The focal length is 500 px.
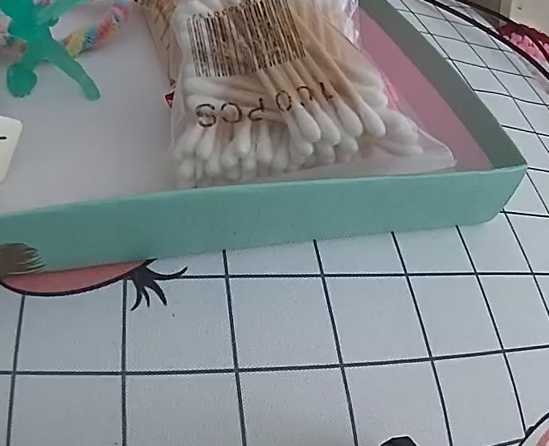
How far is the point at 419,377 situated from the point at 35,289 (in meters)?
0.11

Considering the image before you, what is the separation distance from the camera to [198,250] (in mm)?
141

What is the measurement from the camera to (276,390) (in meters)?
0.12

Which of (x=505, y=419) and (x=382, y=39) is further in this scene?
(x=382, y=39)

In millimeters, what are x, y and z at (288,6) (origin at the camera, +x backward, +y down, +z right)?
(-146, -68, 7)

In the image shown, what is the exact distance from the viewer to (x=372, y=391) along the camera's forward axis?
0.13 m

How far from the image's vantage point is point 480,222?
0.574ft

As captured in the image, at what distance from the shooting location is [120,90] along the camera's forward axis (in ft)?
0.61

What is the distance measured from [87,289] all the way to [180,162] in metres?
0.04

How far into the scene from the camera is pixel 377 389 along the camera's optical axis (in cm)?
12.8

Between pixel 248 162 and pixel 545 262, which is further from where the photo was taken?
pixel 545 262

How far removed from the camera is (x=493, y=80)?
0.27 m

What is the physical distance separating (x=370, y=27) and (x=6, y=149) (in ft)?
0.60

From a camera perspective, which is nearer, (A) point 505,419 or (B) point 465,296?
(A) point 505,419

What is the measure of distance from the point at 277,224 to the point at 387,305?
0.136 ft

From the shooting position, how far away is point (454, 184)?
5.74 inches

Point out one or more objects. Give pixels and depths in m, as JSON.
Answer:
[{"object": "green dragonfly toy", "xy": [41, 25], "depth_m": 0.155}, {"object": "desk", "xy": [234, 370], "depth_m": 0.123}, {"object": "shallow teal tray", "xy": [153, 230], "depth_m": 0.127}]

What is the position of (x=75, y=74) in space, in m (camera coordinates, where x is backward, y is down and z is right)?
(-0.175, -0.060, -0.074)
